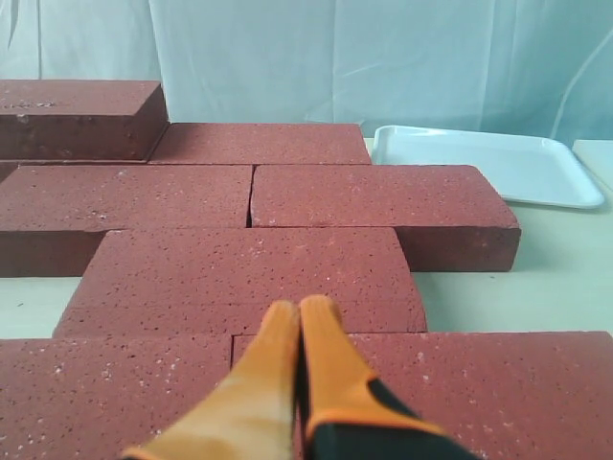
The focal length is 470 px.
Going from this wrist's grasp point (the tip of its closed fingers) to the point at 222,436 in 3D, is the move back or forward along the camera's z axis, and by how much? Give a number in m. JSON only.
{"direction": "back", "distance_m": 0.057}

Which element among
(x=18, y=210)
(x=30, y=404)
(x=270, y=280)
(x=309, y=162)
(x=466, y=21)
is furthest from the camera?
(x=466, y=21)

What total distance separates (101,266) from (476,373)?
26.4 centimetres

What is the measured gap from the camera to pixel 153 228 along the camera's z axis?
1.283ft

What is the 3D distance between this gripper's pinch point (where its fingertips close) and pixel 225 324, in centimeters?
19.5

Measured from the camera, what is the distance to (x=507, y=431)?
240 mm

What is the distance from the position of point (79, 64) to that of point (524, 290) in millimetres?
606

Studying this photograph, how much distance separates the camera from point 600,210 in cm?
52.9

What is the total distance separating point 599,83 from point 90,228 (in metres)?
0.691

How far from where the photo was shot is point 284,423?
0.067 metres

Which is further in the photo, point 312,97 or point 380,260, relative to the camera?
point 312,97

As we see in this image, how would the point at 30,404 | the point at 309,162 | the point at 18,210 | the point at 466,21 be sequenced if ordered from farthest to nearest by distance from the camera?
1. the point at 466,21
2. the point at 309,162
3. the point at 18,210
4. the point at 30,404

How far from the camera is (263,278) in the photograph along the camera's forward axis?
341 millimetres

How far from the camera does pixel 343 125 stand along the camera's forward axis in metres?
0.600

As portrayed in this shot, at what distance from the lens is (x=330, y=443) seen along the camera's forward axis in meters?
0.062

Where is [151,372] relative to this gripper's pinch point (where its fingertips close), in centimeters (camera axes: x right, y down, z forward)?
(-8.5, 5.9, 14.6)

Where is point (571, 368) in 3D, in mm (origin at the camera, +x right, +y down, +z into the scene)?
(153, 91, 274)

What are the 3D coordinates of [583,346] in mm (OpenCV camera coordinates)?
(169, 82, 289)

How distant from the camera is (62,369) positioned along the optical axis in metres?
0.268

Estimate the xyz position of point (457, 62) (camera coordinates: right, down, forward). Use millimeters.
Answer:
(212, -206, 661)

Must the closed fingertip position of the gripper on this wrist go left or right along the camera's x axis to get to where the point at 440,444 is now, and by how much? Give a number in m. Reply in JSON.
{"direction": "right", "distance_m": 0.018}

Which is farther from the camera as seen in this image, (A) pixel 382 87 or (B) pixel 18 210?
(A) pixel 382 87

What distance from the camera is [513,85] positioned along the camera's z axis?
679mm

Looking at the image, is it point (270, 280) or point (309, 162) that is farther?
point (309, 162)

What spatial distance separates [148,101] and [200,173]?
108 millimetres

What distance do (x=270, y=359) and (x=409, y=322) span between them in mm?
237

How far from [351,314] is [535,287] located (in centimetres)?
20.1
